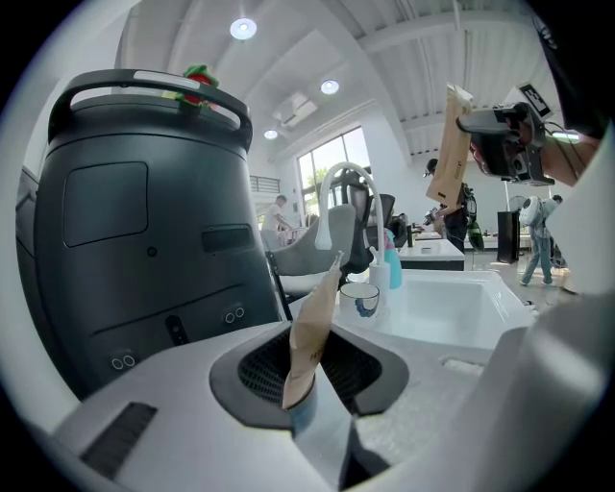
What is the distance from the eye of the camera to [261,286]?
34.9 cm

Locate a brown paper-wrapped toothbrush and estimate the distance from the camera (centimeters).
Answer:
(312,332), 8.5 centimeters

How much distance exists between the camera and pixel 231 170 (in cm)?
29.5

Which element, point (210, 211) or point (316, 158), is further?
point (316, 158)

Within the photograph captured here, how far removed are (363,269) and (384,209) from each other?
2.753 ft

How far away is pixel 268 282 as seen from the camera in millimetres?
379

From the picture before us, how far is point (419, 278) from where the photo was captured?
448 millimetres

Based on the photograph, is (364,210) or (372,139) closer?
(364,210)

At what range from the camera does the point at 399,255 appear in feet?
2.871

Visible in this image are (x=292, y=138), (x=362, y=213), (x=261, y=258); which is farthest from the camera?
(x=292, y=138)

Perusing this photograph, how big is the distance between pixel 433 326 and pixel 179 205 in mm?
563

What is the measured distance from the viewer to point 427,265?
28.79 inches

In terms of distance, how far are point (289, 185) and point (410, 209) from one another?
17.974ft

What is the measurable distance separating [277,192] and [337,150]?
3.610 metres

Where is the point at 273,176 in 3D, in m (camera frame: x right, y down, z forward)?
(-1.719, -3.564, 6.912)

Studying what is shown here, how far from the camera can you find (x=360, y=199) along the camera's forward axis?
118.1 cm

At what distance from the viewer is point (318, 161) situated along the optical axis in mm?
5945

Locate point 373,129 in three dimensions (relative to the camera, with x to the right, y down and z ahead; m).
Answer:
(2.207, -3.897, 3.825)
